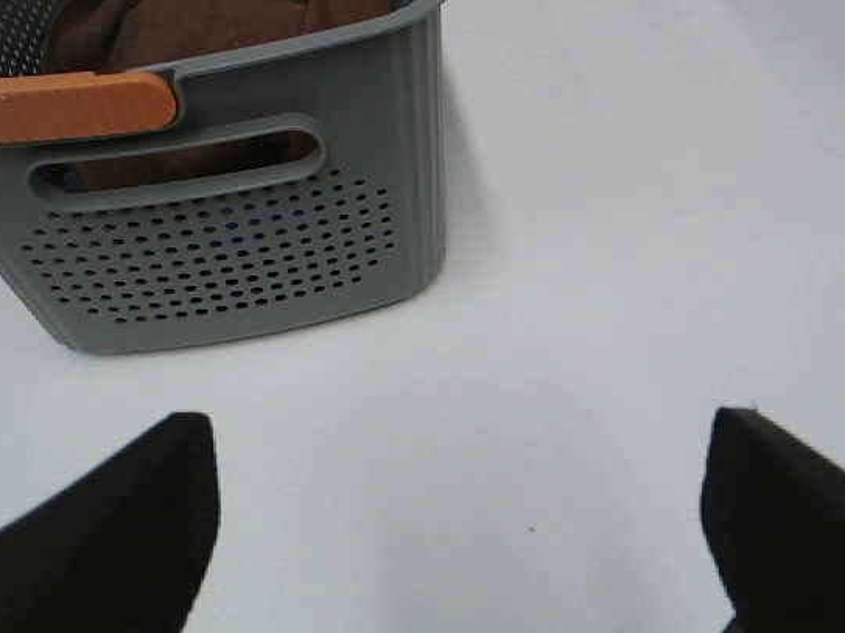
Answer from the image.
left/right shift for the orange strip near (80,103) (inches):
left 5.3
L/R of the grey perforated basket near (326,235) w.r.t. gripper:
left
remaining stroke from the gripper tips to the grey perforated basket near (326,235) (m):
0.263
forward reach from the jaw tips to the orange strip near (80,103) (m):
0.183
